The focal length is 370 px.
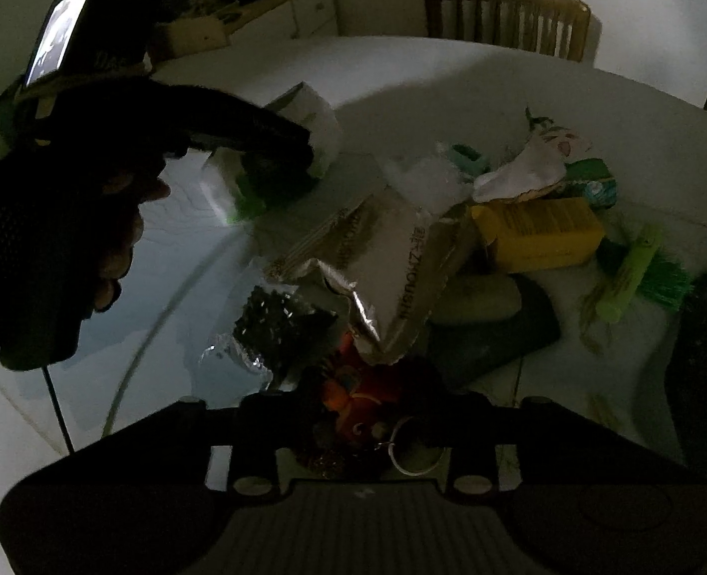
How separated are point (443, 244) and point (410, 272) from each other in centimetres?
2.9

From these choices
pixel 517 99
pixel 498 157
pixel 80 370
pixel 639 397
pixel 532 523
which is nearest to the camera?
pixel 532 523

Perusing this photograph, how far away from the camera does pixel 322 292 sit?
0.637 feet

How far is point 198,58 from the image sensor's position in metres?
0.544

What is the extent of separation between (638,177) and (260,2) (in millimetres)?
875

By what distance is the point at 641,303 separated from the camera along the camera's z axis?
187mm

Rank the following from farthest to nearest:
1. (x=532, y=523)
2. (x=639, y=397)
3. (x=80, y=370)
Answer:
(x=80, y=370), (x=639, y=397), (x=532, y=523)

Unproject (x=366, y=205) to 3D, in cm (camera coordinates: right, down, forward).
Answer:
(0.7, -4.5, 20.3)

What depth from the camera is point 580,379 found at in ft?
0.560

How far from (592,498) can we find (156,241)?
0.310 m

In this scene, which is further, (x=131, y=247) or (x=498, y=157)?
(x=498, y=157)

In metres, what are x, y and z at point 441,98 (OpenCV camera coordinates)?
(0.088, -0.191, 0.338)

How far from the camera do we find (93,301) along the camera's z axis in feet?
0.503

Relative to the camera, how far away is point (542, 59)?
1.273 feet

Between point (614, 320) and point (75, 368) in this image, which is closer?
point (614, 320)

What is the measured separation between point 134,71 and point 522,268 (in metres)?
0.226

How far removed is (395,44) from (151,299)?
0.445 metres

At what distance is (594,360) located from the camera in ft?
0.573

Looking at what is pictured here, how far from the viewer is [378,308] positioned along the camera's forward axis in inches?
6.78

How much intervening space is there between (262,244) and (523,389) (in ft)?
0.619

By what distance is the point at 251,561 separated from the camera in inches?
1.52

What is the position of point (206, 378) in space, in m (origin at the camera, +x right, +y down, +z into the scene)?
(-0.086, 0.052, 0.201)

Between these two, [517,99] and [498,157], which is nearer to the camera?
[498,157]
